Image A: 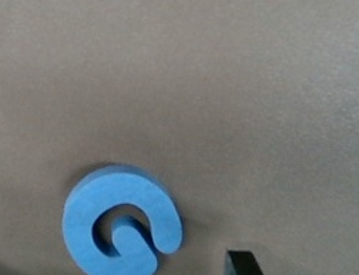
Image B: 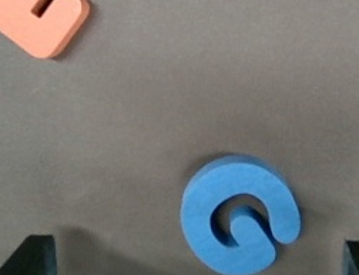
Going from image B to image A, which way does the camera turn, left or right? right
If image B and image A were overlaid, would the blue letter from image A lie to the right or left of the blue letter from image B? left
